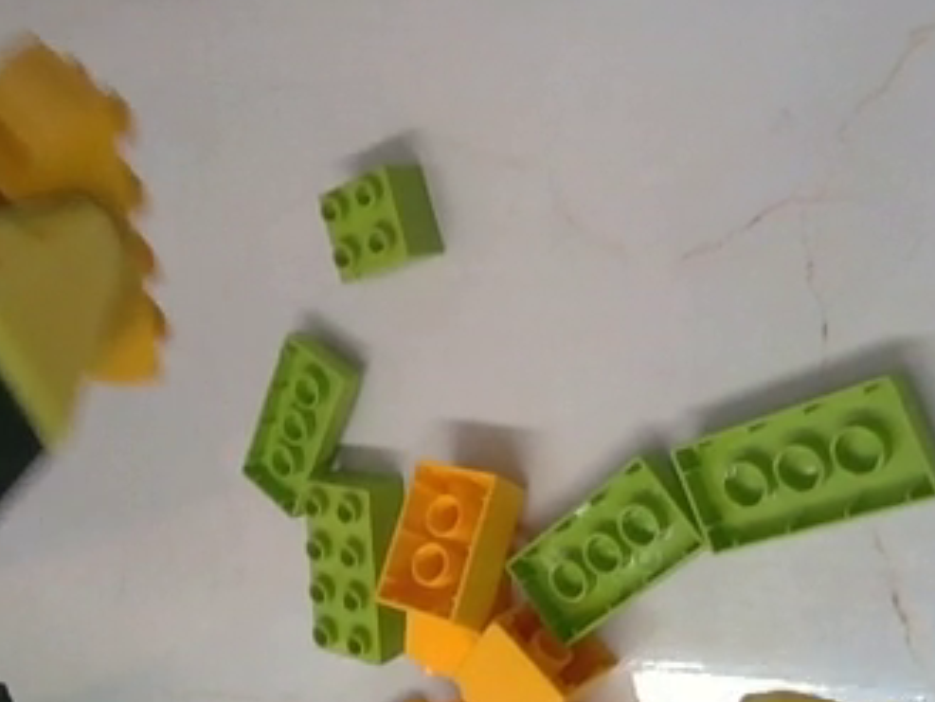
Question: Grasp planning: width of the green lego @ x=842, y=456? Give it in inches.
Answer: I'd estimate 1.2 inches.

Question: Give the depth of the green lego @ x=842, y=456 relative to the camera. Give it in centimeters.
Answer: It's roughly 28.4 centimeters from the lens.

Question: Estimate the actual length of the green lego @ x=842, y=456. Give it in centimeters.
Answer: Approximately 6.6 centimeters.

